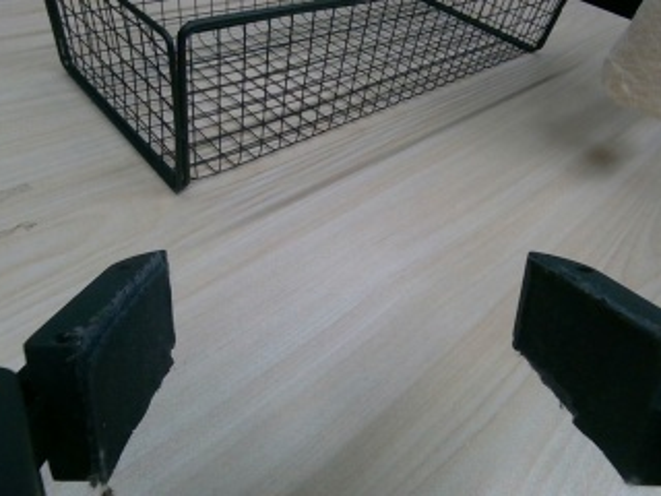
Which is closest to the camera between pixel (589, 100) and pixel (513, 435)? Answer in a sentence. That would be pixel (513, 435).
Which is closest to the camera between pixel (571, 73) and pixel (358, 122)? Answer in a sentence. That would be pixel (358, 122).
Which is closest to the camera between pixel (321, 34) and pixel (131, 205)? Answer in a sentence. That would be pixel (131, 205).
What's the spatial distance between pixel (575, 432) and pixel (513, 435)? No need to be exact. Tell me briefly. Around 25 mm, point to point.
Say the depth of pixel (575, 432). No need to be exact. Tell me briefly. Maybe 174 mm.
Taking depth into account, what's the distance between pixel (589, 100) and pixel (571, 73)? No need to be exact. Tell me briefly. Roughly 45 mm.
